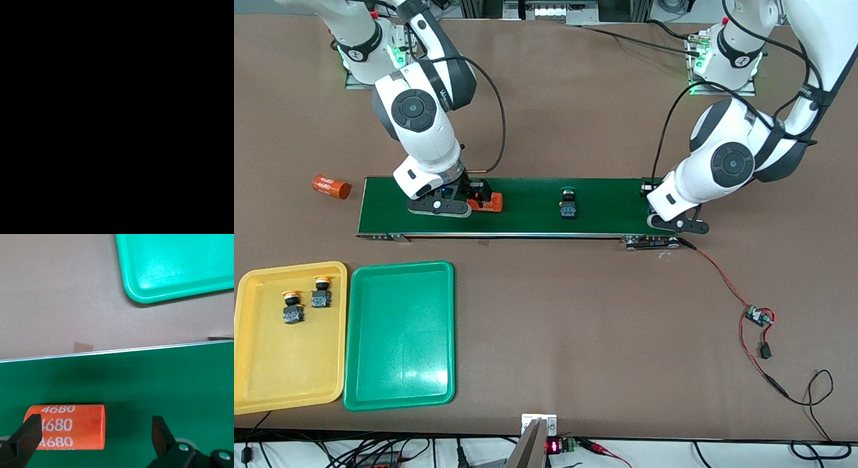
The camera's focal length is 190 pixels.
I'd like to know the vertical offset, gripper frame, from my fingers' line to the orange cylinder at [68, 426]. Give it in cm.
You need 1.9 cm down.
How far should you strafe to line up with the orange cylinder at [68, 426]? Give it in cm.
3.2 cm left or so.
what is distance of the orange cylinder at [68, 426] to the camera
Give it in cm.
About 18.9 cm.
